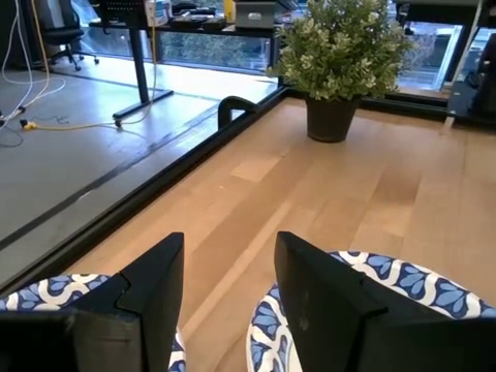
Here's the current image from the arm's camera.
(1) Estimate how far from the lens the plant at pixel <346, 47> is. (in cm) Roughly is fine.
Solution: The plant at pixel <346, 47> appears at a camera distance of 45 cm.
(2) The gripper must shift which way to line up with the plant at pixel <346, 47>, left or right?
Solution: Aligning the TCP with the plant at pixel <346, 47> requires a shift to the right.
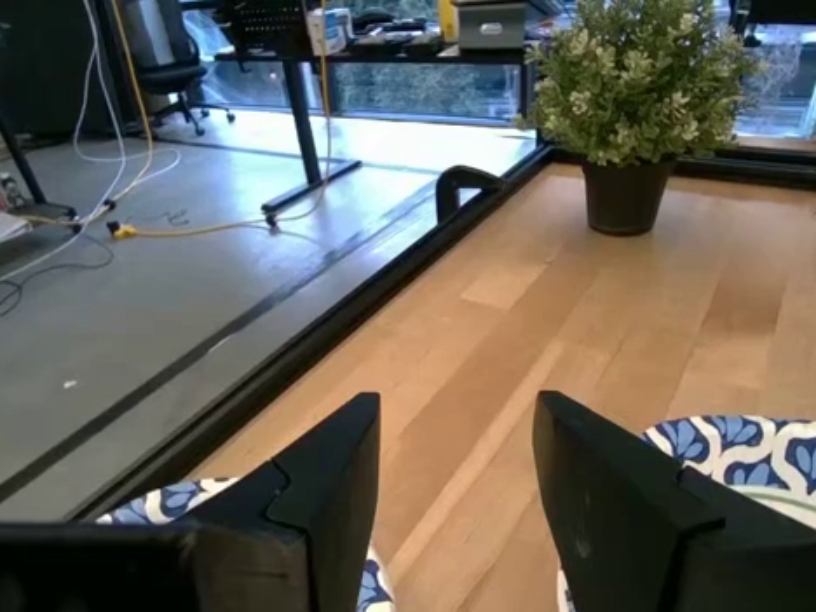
(3) Estimate how far from the lens the plant at pixel <646, 68> is. (in cm) Roughly is fine.
Solution: The plant at pixel <646, 68> appears at a camera distance of 45 cm.
(4) The gripper must shift which way to line up with the plant at pixel <646, 68>, left or right?
Solution: Aligning the TCP with the plant at pixel <646, 68> requires a shift to the right.
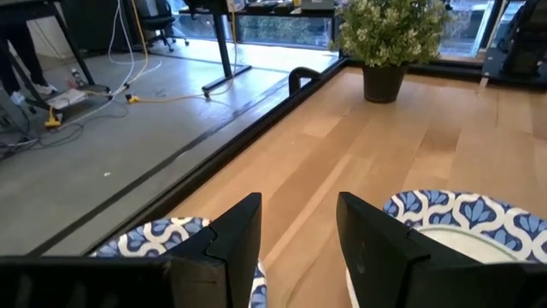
(5) Estimate how far from the lens the plant at pixel <391, 28> is. (in cm) Roughly is fine.
Solution: The plant at pixel <391, 28> appears at a camera distance of 45 cm.
(6) The gripper must shift which way to line up with the plant at pixel <391, 28>, left or right?
Solution: Aligning the TCP with the plant at pixel <391, 28> requires a shift to the right.
